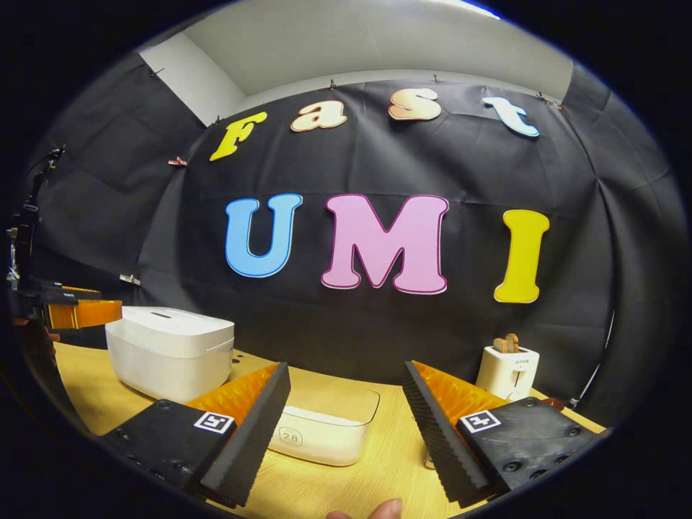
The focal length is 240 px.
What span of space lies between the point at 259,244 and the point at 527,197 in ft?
2.899

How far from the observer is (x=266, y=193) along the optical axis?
747 mm

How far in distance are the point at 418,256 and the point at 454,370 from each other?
42.6 cm

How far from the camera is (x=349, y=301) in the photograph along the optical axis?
0.662 meters

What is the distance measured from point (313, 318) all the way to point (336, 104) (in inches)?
38.74

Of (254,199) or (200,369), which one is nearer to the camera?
(200,369)

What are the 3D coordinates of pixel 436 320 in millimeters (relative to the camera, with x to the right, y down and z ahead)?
(260, 197, 600)

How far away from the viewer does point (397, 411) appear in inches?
17.02

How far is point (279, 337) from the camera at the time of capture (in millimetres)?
735

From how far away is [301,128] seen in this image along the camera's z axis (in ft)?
2.579

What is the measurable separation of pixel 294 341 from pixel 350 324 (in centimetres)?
21.9

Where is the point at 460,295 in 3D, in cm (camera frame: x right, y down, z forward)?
(32.3, 11.2, 57.8)

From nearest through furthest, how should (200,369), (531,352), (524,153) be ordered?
(200,369), (531,352), (524,153)

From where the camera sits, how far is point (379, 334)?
0.643 meters

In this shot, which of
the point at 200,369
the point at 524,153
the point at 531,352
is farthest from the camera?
the point at 524,153

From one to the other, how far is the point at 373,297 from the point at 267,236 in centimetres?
40.6

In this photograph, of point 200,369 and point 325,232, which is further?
point 325,232

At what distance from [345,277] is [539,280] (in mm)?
597

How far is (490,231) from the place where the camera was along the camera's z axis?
0.557 m

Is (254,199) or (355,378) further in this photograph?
(254,199)

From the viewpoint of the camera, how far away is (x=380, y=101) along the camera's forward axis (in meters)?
0.741

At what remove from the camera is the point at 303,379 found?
0.620 meters

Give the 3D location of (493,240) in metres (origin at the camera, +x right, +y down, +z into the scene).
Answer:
(0.418, -0.065, 0.553)
